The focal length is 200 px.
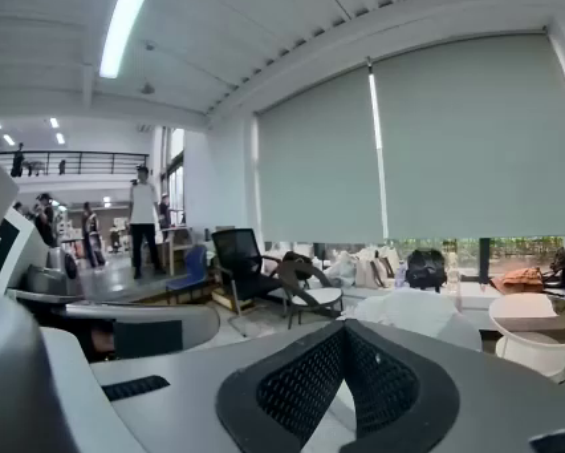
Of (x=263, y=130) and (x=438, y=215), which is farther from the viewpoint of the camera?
(x=263, y=130)

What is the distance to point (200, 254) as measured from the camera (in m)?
2.431

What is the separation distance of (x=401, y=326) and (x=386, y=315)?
4.75 inches

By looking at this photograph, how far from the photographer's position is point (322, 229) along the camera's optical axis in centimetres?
207.0

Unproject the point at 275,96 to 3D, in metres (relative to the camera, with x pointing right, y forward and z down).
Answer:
(-0.173, 2.387, -1.669)

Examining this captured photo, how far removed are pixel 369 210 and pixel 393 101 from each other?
1.029 m

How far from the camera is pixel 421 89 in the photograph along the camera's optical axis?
121.1 cm

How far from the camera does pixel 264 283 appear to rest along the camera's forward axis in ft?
6.431

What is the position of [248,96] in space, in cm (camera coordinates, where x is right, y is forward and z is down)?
(-52.1, 243.7, -167.9)

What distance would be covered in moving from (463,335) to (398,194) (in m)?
1.171

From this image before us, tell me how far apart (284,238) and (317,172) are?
92.0cm

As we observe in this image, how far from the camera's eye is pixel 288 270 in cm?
174.0

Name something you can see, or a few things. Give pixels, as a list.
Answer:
- person (145,218)
- round table (540,332)

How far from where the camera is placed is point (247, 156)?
2738 mm

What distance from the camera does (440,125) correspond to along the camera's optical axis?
1.141m

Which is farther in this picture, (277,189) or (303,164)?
(277,189)

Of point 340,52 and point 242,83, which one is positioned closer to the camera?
point 340,52

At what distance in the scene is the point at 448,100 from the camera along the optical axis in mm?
1059
